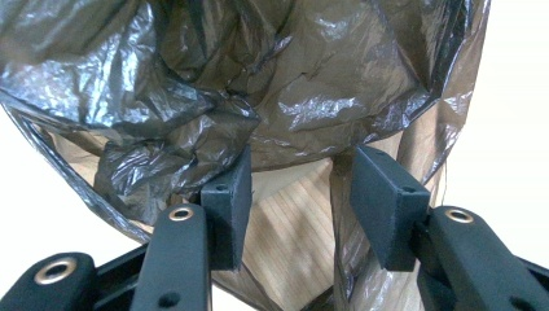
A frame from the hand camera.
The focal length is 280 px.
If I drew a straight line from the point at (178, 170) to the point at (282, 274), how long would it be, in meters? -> Around 0.10 meters.
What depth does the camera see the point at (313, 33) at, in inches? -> Around 3 inches.
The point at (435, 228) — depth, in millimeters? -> Around 64 millimeters.
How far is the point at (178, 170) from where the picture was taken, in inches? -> Around 3 inches.
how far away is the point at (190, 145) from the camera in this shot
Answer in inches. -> Around 3 inches.
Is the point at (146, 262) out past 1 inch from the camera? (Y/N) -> Y.
